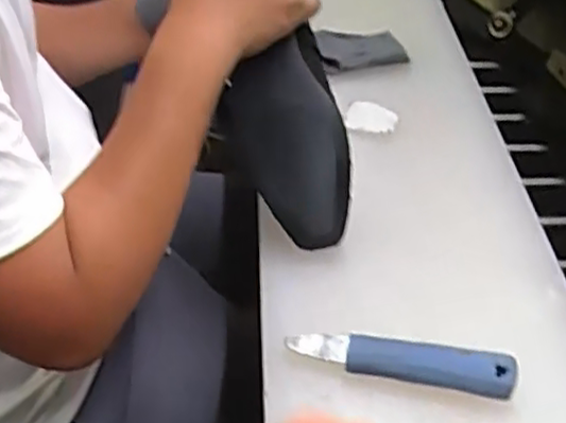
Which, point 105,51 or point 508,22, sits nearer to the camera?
point 105,51

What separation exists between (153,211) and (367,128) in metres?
0.299

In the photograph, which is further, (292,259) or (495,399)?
(292,259)

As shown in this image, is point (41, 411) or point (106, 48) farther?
point (106, 48)

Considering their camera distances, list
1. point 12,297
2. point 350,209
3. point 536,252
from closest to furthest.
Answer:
point 12,297, point 350,209, point 536,252

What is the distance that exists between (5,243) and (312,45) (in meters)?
0.351

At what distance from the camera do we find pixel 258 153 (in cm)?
71.7

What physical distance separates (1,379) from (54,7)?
1.416 feet

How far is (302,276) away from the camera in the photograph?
635 mm

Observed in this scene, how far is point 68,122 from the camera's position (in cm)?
73.2

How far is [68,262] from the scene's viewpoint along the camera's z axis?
48.8 cm

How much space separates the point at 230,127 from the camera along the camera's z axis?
717 millimetres

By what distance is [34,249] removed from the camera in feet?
1.545

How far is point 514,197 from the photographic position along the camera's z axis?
29.44 inches

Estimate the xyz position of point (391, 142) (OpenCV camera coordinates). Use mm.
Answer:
(107, -68, 751)

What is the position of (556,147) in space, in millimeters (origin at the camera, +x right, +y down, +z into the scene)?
(301, -70, 838)

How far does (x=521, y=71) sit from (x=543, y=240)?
303mm

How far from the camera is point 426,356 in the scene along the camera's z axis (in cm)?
51.8

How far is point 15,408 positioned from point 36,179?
0.818 ft

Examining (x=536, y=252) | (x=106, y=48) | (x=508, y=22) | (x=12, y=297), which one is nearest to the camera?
(x=12, y=297)

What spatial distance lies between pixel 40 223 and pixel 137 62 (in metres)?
0.396

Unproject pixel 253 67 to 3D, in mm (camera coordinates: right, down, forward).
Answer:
(-24, -115, 609)

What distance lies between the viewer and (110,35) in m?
0.813
